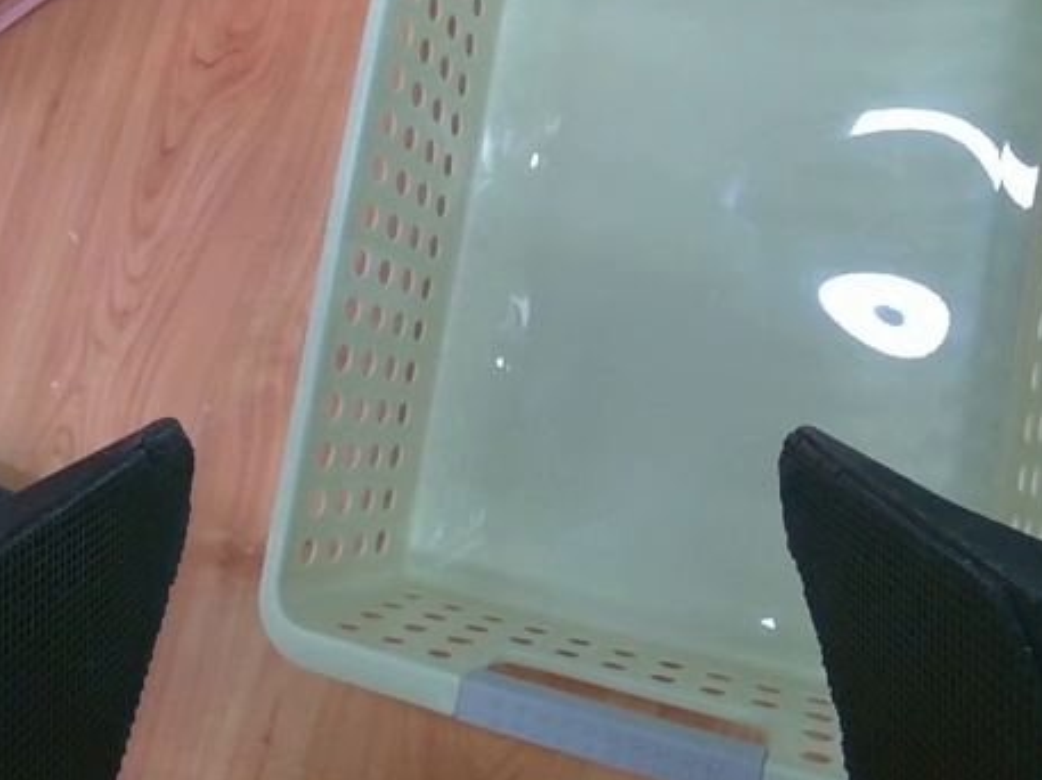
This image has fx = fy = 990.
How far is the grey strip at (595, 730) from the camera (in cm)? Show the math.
Actual size ≈ 7.9 cm
Edges: (459, 693), (762, 777)
Apparent size = √((762 - 459)² + (777 - 693)²) = 314 px
Depth = focal length · actual size / apparent size = 990 · 7.9 / 314 = 24.9 cm
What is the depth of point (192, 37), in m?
0.421
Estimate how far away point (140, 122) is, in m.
0.423
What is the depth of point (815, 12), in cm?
33.6
